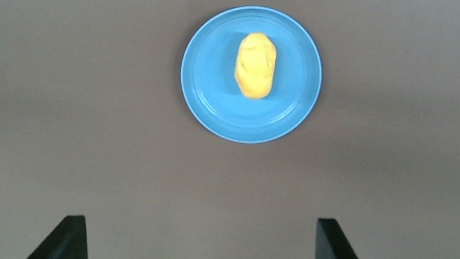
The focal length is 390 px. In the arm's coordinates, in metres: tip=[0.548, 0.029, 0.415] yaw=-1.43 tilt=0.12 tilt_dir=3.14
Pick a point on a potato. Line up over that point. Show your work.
Potato: pixel (256, 53)
Where the gripper would land: (225, 60)
Error right in the image ≈ 0.041 m
Error up in the image ≈ 0.019 m
Image right, in the arm's axes = (cos(yaw), sin(yaw)) = (cos(-1.43), sin(-1.43)) = (0.140, -0.990)
Image up, in the arm's axes = (-sin(yaw), cos(yaw)) = (0.990, 0.140)
Move = error right × image right + error up × image up = 0.041 × (0.140, -0.990) + 0.019 × (0.990, 0.140) = (0.025, -0.038) m
Target = tip + move = (0.548, 0.029) + (0.025, -0.038) = (0.573, -0.009) m
Distance to move = √(0.025² + (-0.038)²) = 0.045 m
Lined up before moving (within 0.02 m)? 0.045 ≥ 0.02, so no
